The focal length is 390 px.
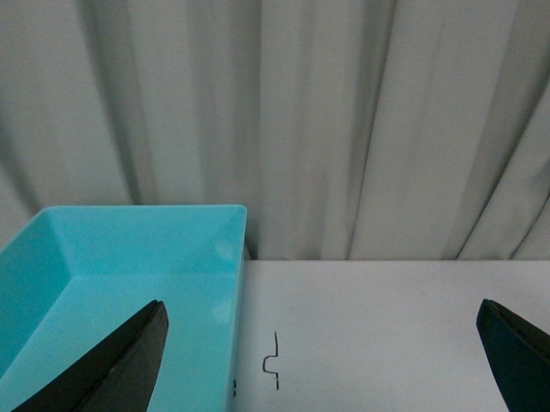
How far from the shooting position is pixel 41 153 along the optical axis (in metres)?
0.45

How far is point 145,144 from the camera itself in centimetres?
45.5

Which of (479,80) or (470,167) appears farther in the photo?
(470,167)

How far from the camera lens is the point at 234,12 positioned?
38.1 cm

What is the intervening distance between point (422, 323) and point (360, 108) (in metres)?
0.25

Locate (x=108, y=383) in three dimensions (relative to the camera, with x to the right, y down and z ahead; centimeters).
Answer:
(-3.1, 3.3, 7.1)

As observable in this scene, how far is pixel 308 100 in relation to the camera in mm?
410

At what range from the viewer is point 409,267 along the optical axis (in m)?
0.52

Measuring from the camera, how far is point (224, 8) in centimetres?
37.8

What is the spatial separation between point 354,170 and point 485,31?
0.619 feet

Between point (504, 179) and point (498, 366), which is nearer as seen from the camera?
point (498, 366)

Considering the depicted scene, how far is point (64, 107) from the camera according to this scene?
414 millimetres

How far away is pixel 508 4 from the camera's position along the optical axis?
0.36 metres

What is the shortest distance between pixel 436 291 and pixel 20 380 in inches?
18.44

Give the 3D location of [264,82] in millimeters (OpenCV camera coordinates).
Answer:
(-10, -125, 398)

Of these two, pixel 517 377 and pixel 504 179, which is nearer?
pixel 517 377

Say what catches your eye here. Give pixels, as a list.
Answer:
- turquoise bin [118, 265]

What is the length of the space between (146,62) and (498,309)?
0.40m
